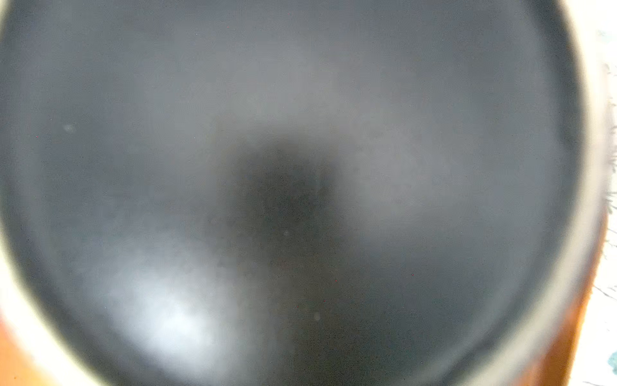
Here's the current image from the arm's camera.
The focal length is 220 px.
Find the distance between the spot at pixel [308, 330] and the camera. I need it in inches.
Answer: Maybe 2.1 in.
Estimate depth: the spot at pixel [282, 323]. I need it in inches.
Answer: Close to 2.1 in.
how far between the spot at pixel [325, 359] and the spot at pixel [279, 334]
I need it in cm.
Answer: 1.2 cm
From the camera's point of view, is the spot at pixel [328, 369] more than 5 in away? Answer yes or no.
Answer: No
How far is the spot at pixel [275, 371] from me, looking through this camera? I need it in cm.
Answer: About 5.1 cm from the camera.
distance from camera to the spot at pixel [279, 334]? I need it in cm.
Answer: Roughly 5.2 cm from the viewpoint.
